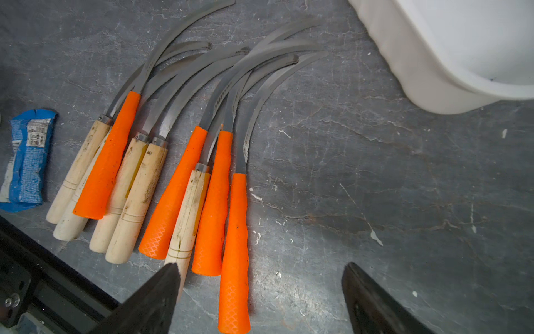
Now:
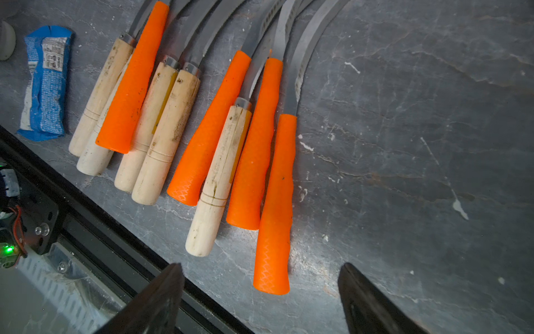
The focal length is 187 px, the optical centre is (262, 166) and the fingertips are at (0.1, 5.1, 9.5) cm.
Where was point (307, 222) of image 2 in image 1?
[263, 262]
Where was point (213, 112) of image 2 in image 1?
[178, 175]
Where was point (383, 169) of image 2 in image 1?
[316, 210]
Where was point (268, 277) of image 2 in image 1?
[229, 319]
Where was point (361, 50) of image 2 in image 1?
[289, 121]
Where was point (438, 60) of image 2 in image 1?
[343, 126]
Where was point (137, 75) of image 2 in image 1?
[112, 151]
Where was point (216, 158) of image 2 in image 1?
[180, 215]
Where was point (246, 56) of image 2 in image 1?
[203, 130]
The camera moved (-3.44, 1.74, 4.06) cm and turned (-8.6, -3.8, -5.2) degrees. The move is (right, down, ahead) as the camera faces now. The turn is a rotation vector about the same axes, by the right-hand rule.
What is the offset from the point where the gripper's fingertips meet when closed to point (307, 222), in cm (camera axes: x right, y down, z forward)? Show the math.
In image 1: (263, 262)
Lens distortion: small
Corrected for the turn = (263, 262) rotated by (8.6, 3.8, 5.2) degrees = (268, 229)
Shift in x = 268 - 307 = -39 px
Pixels from centre = 268 - 262 = 6 px
Depth = (focal length × move right - pixels from centre × move ahead) / shift = (187 × (-3.44) - 6 × 4.06) / (-39) = (-643.28 - 24.36) / (-39) = -667.64 / (-39) = 17.1 cm
Right of the camera ≈ 4.2 cm
Down from the camera ≈ 4.7 cm
From the fingertips = (right, down, depth) - fingertips = (4.2, 4.7, 17.1) - (0.1, 5.1, 9.5) = (4.1, -0.4, 7.6) cm
Is that point where the fingertips would close? no
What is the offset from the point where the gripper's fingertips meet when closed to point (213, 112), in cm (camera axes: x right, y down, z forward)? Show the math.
In image 1: (178, 175)
Lens distortion: small, but non-square pixels can throw off triangulation
Depth ≈ 17.6 cm
Right of the camera ≈ -4.6 cm
Down from the camera ≈ -4.7 cm
From the fingertips = (right, down, depth) - fingertips = (-4.6, -4.7, 17.6) - (0.1, 5.1, 9.5) = (-4.7, -9.8, 8.1) cm
Is that point where the fingertips would close? no
